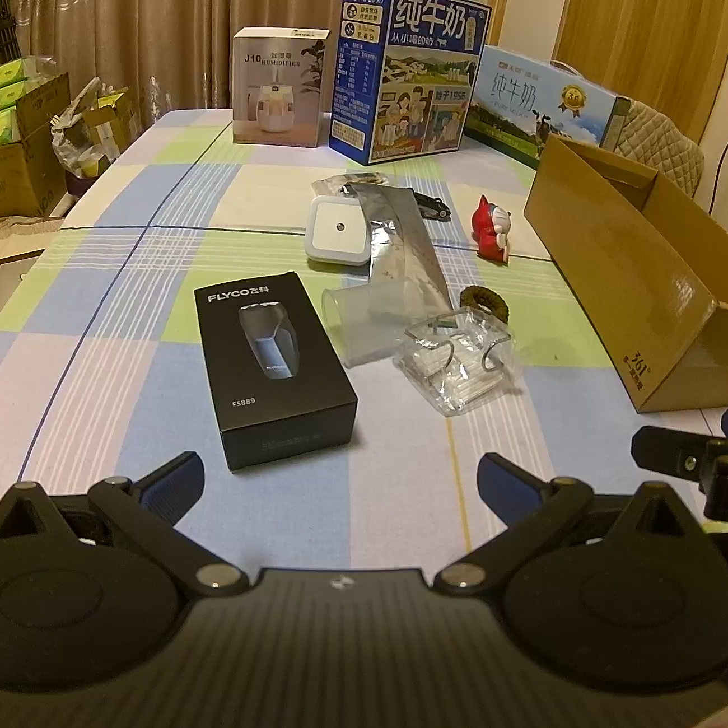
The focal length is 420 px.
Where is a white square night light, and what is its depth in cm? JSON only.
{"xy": [337, 230], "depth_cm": 38.0}
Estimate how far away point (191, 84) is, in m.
1.354
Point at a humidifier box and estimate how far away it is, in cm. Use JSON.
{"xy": [279, 87], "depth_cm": 51.7}
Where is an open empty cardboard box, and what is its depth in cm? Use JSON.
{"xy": [651, 280], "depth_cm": 28.4}
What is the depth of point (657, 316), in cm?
27.8
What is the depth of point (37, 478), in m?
0.215
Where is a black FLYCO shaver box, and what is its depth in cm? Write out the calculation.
Location: (273, 367)
Opposite edges: (209, 381), (334, 351)
Size in pixels = sqrt((334 - 209)^2 + (381 - 351)^2) = 129 px
Real size ≈ 7.8 cm
Depth = focal length * real size / size in pixels = 420 * 7.8 / 129 = 25.4 cm
